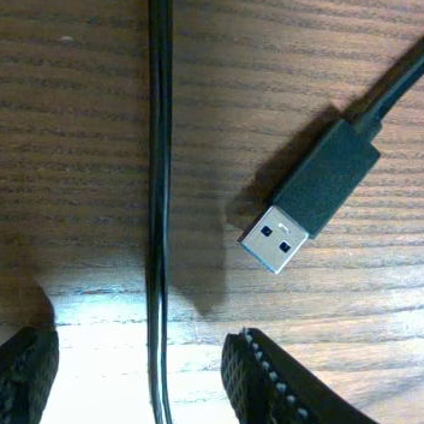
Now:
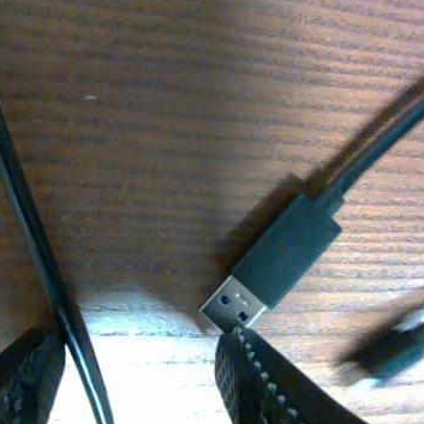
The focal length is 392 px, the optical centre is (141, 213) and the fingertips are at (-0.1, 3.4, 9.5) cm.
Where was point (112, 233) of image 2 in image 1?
[94, 185]
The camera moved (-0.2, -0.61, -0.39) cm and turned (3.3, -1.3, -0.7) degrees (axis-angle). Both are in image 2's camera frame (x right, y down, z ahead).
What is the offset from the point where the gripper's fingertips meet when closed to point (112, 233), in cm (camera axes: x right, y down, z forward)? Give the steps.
In image 1: (94, 185)
Lens distortion: small
Corrected for the turn = (94, 185) rotated by (-3.3, 1.3, 0.7) degrees = (103, 207)
Parallax in y = 207 - 233 = -26 px
Pixels from centre = 207 - 213 = -6 px
Depth = (focal length * move down - pixels from centre * move ahead) / parallax = (392 * (-0.61) - (-6) * (-0.39)) / (-26) = (-239.12 - 2.34) / (-26) = -241.46 / (-26) = 9.3 cm
Right of the camera = (x - centre x) * depth / focal length = (112 - 141) * 9.3 / 392 = -0.7 cm
Down from the camera = (y - centre y) * depth / focal length = (233 - 213) * 9.3 / 392 = 0.5 cm
Offset = (right, down, depth) - fingertips = (-0.7, 0.5, 9.3) - (-0.1, 3.4, 9.5) = (-0.6, -2.9, -0.2) cm
Is that point where the fingertips would close? no
